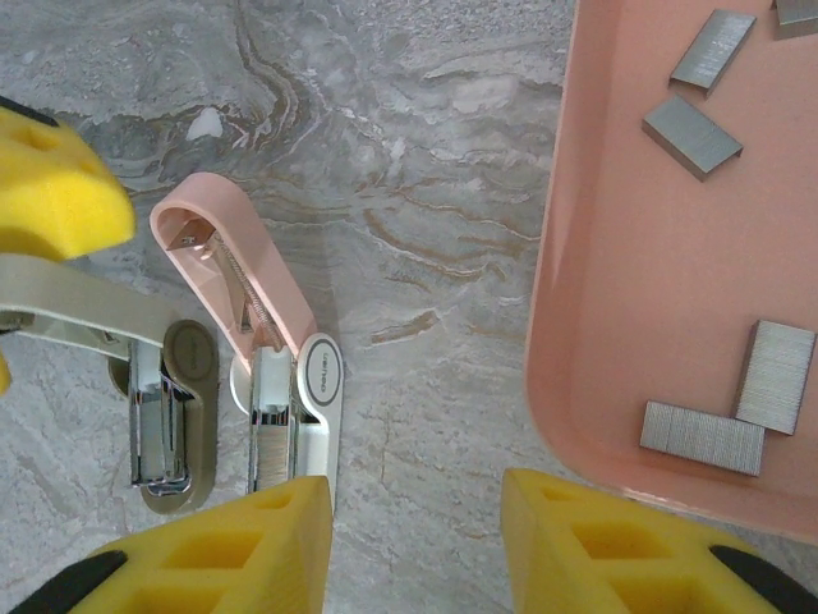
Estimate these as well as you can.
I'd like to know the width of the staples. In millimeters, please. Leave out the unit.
12
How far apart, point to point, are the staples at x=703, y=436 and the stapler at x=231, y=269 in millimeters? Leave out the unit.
133
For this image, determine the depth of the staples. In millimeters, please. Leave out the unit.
123
